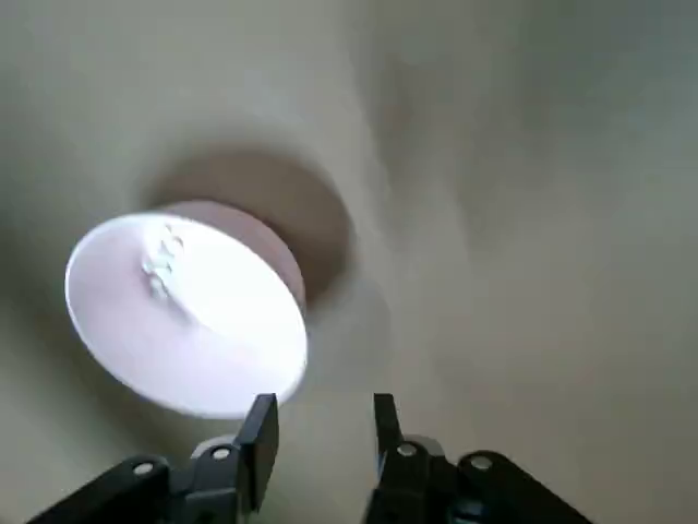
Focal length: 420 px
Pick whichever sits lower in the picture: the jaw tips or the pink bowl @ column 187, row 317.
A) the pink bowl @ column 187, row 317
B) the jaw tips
B
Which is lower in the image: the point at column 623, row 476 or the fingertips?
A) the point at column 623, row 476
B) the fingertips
A
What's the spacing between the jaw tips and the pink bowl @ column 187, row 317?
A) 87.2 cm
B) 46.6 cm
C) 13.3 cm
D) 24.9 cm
C
